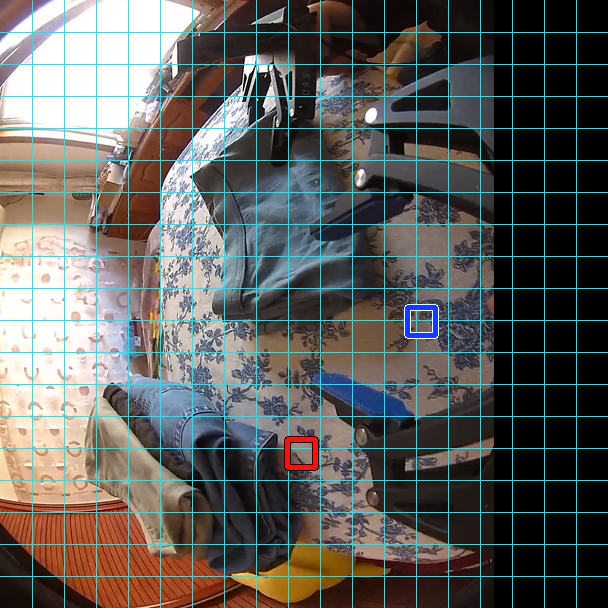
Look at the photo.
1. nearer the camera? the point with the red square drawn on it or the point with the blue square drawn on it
The point with the blue square drawn on it.
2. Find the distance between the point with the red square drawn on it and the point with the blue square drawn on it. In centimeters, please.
14.6cm.
